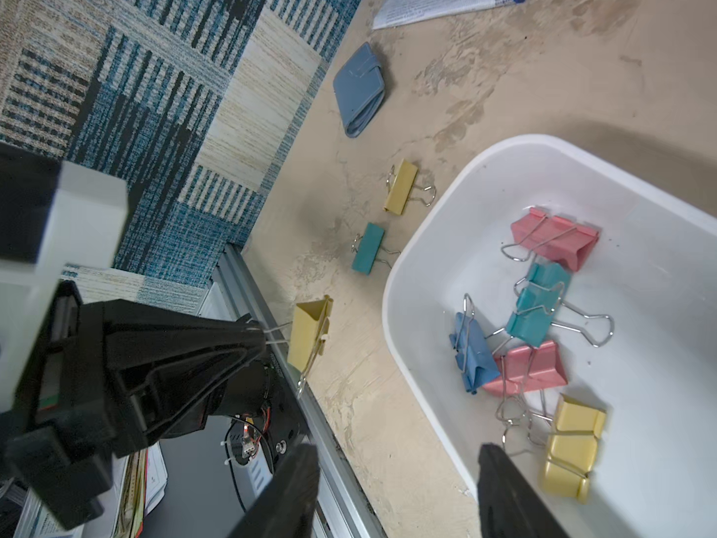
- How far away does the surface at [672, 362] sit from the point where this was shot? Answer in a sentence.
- The estimated depth of the surface at [672, 362] from the camera is 166 millimetres.
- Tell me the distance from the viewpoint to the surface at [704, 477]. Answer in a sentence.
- The distance between the camera and the surface at [704, 477] comes out to 147 millimetres.
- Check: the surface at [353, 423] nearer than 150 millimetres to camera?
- no
